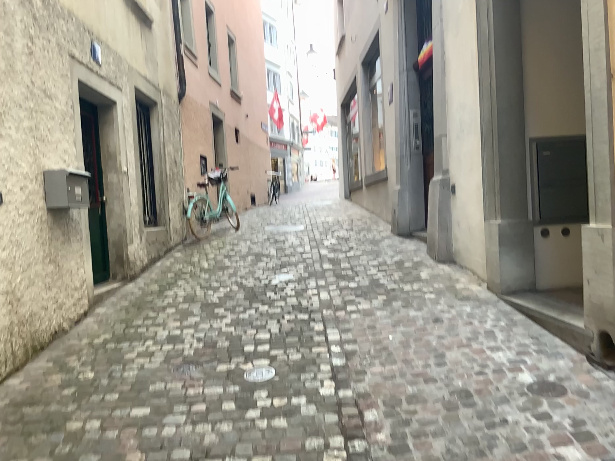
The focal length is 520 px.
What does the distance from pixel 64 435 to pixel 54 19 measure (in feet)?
10.7

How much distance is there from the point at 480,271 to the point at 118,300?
3282 mm

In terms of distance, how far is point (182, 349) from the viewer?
11.6 ft

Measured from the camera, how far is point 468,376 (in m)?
2.83

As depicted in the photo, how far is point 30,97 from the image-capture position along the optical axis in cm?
369

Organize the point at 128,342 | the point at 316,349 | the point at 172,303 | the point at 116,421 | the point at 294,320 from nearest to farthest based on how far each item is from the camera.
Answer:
the point at 116,421, the point at 316,349, the point at 128,342, the point at 294,320, the point at 172,303

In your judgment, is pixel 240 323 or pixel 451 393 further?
pixel 240 323

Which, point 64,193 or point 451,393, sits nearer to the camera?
point 451,393

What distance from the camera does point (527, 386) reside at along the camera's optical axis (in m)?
2.65

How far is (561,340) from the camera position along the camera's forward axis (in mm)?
3191

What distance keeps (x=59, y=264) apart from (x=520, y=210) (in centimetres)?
362

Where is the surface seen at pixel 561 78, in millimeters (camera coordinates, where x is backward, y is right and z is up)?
(-4190, 2030, 1217)

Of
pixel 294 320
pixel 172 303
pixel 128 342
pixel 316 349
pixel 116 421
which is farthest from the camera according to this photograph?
pixel 172 303

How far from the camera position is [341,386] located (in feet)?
9.43

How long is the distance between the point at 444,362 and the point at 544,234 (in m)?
1.78

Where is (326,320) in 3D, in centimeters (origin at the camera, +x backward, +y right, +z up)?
(-399, 15, -69)

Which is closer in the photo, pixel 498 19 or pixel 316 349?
pixel 316 349

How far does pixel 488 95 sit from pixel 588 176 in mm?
1500

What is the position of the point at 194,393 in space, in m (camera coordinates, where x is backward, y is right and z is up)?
(-2.86, -0.62, -0.90)

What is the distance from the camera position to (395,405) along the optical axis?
260 cm

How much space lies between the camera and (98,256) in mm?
4760

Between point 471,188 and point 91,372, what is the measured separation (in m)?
3.45

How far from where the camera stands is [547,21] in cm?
418
